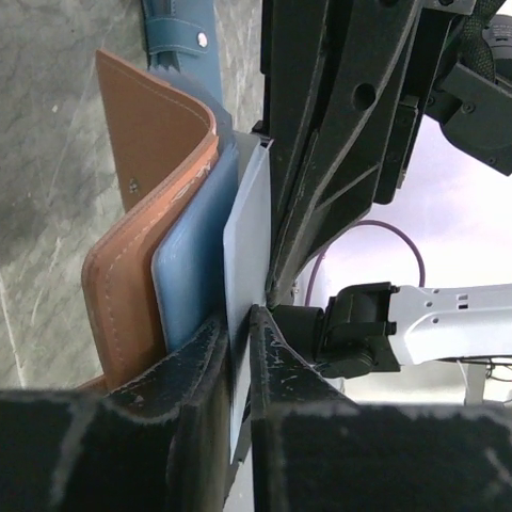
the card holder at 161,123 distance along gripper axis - 0.05 meters
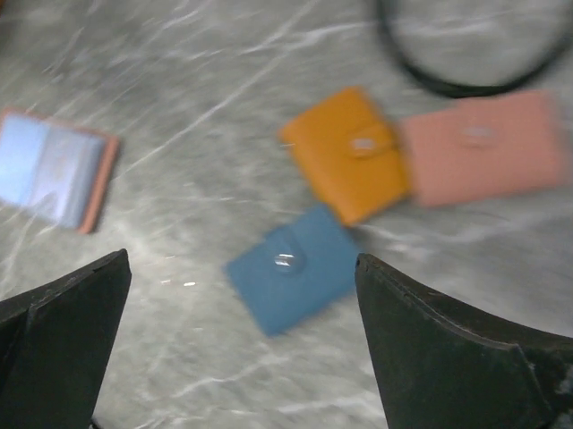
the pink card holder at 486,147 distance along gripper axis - 0.15 meters
